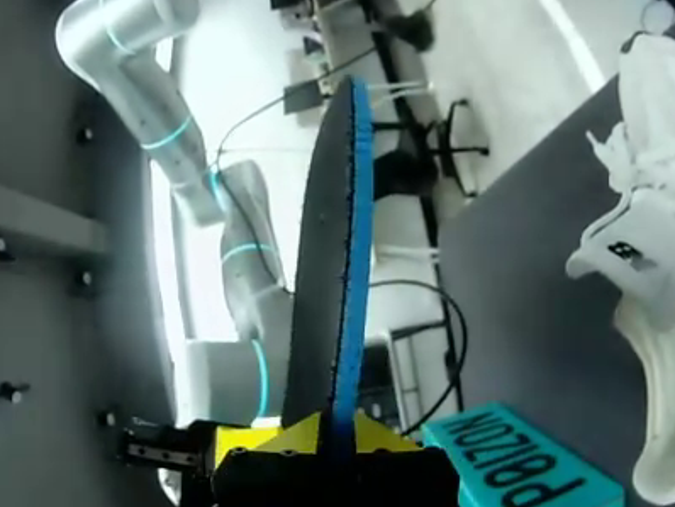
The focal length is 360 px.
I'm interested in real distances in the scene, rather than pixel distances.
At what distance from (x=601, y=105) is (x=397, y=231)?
304.5 cm

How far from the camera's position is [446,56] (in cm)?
216.4

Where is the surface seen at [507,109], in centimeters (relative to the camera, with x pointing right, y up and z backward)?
(88.1, 76.7, -161.6)

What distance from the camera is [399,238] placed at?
326.5 cm

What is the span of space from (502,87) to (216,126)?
9.571 feet

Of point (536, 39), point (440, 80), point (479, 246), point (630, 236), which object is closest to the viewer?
point (630, 236)

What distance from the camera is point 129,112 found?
0.409 metres

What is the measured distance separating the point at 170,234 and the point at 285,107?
1.606m

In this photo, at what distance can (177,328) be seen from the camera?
2894 mm

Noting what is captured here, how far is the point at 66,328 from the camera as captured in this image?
2365 mm

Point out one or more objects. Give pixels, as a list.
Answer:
- insole (334,255)

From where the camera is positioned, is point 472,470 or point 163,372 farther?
point 163,372

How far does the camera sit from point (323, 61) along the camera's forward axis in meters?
3.224

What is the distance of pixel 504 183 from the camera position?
1.601 ft

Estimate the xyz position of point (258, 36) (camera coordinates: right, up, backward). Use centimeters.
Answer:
(-93.4, 261.7, -365.9)

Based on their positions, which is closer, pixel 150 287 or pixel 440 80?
pixel 440 80

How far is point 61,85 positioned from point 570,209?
411.0 centimetres

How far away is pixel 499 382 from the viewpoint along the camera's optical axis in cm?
59.8
